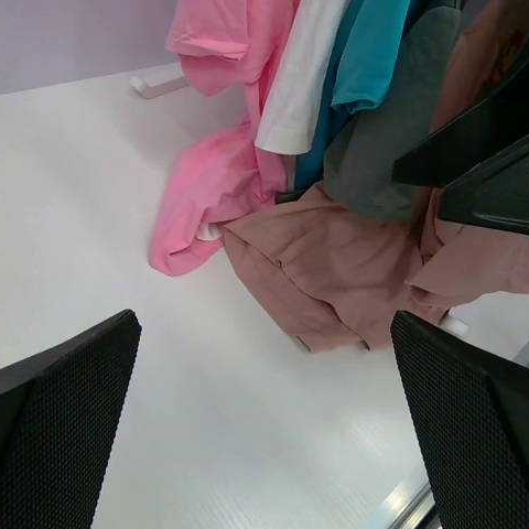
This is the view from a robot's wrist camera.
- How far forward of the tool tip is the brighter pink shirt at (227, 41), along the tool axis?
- 36.0 centimetres
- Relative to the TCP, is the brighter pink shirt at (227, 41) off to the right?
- no
